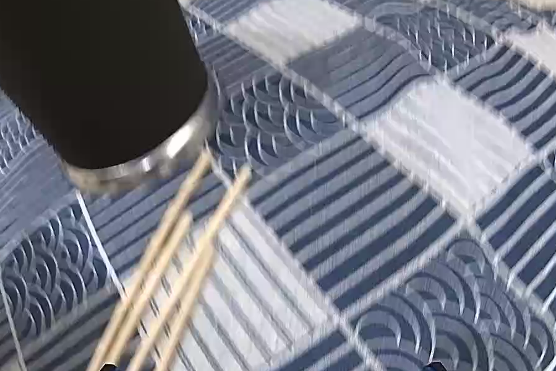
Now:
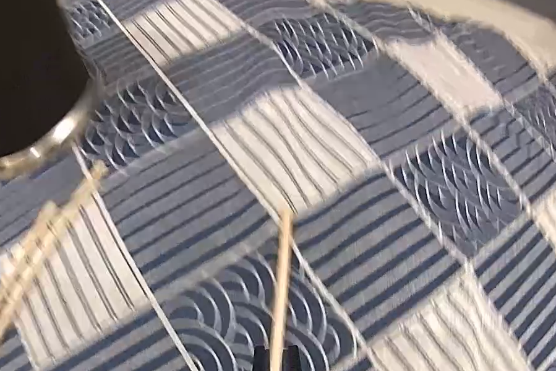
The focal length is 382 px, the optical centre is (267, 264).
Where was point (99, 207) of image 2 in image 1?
[251, 218]
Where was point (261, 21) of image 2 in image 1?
[377, 16]
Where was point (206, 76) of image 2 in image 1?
[338, 74]
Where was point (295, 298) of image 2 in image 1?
[491, 302]
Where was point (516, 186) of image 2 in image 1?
out of view
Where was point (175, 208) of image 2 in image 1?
[346, 213]
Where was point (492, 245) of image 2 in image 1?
out of view
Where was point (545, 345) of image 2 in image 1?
out of view
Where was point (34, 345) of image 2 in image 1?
out of view
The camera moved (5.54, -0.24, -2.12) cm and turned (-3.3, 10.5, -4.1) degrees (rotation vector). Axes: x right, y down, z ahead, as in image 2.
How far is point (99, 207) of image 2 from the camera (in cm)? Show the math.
In image 1: (251, 218)
Lens distortion: too large to triangulate
Depth by eye ≈ 19.8 cm
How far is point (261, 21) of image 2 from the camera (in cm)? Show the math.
In image 1: (377, 16)
Lens distortion: too large to triangulate
Depth by eye ≈ 25.3 cm
